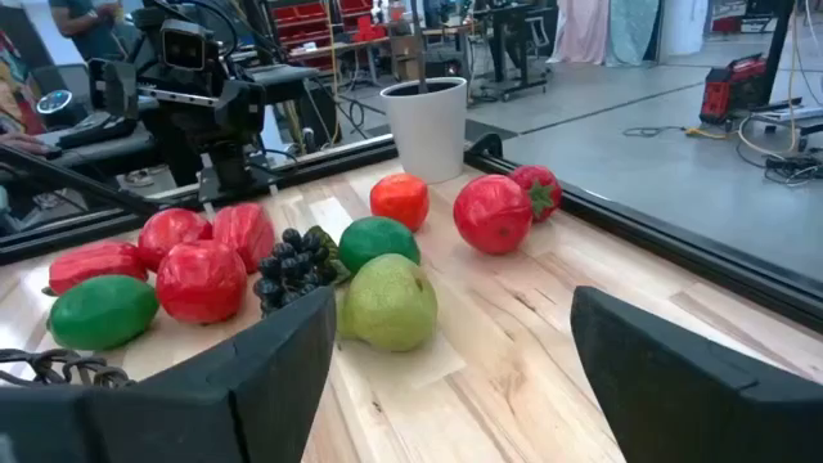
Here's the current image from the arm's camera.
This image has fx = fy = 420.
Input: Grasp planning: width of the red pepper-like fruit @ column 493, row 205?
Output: 8.0 centimetres
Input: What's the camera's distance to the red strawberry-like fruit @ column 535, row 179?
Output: 46.6 centimetres
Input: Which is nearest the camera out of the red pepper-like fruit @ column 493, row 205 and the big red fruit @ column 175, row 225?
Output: the red pepper-like fruit
